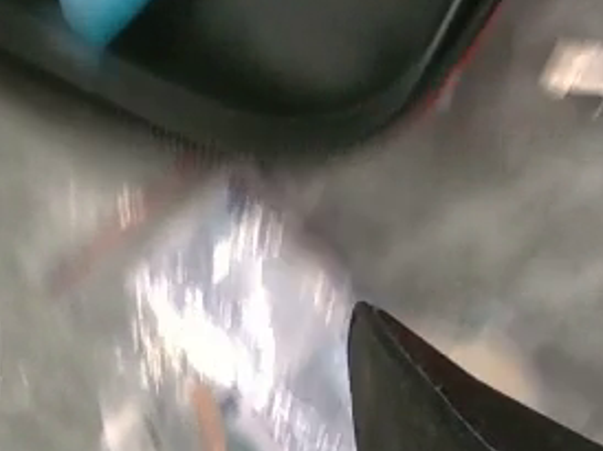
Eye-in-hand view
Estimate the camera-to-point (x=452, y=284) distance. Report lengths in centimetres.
Roughly 25.4 cm.

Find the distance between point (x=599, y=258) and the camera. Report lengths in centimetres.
Its depth is about 25.0 cm.

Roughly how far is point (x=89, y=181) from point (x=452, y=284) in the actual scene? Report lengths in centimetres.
Roughly 11.3 cm in a straight line.

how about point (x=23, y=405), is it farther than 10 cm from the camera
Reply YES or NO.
YES

